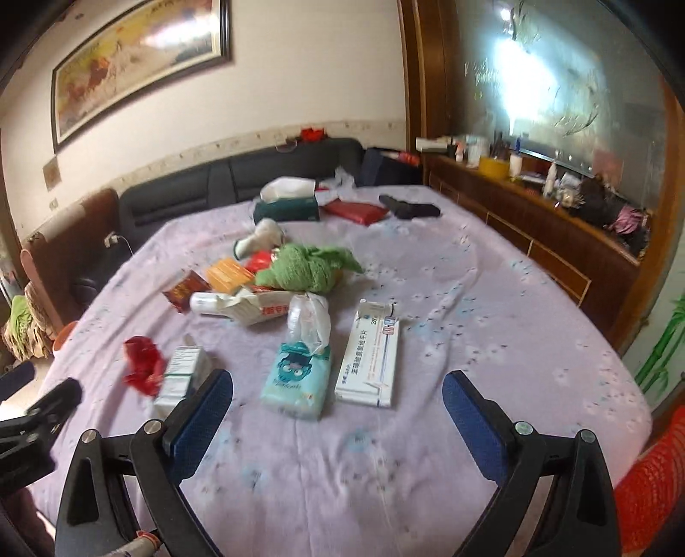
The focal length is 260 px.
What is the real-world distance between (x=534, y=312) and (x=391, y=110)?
70.80 inches

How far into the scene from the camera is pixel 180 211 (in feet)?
4.817

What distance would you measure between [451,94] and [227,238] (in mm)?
1316

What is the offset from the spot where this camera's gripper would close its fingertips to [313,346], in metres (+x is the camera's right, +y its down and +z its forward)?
(-0.024, 0.010, 0.115)

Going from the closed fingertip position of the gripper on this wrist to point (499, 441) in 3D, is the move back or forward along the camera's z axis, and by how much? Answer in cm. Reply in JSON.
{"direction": "back", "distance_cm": 6.8}

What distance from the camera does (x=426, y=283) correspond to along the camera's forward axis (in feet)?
1.231

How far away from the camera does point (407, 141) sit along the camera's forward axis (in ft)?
4.672

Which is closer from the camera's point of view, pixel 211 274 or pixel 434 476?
pixel 434 476

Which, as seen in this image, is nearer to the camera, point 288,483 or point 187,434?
point 187,434

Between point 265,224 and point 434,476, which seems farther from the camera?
point 265,224

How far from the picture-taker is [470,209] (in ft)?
2.718

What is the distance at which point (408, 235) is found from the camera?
1.674 feet

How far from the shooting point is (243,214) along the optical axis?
703 mm

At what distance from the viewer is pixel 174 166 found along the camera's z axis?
1506 mm

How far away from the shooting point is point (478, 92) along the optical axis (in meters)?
0.764

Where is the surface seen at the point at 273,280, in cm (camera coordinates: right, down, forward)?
(-8.0, -2.0, 32.3)

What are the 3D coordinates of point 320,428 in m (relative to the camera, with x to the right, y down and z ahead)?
(-0.015, 0.116, 0.212)

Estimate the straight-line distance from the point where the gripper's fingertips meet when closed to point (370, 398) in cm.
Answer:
11.1

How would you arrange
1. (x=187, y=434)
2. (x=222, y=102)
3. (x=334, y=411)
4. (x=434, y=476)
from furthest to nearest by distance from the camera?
(x=222, y=102)
(x=334, y=411)
(x=434, y=476)
(x=187, y=434)

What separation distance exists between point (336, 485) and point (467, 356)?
0.626 ft

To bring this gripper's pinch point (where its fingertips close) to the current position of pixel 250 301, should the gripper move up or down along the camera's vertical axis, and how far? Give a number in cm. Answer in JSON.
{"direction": "up", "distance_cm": 3.1}

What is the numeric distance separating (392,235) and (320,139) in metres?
1.346

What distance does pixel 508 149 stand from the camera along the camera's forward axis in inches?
26.15

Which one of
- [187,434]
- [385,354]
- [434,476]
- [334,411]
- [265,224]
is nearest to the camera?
[187,434]

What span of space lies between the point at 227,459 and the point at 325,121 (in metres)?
1.881

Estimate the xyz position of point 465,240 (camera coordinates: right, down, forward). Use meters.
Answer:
(0.256, -0.113, 0.477)

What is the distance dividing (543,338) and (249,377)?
363 millimetres
